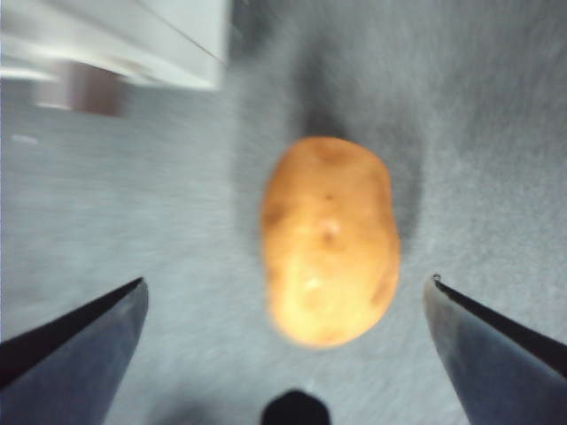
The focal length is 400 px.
**Question:** How far should the jaws open to grab the orange-brown potato @ (330,240) in inches? Round it. Reply in plain English.
**Answer:** I'd say 2 inches.

**Question:** Tell me the distance from the camera to the orange-brown potato @ (330,240). (Unit: inches) Round it. Reply in plain English.
**Answer:** Somewhere near 6 inches.

**Question:** real length of the orange-brown potato @ (330,240) in inches? Round it. Reply in plain English.
**Answer:** Roughly 4 inches.

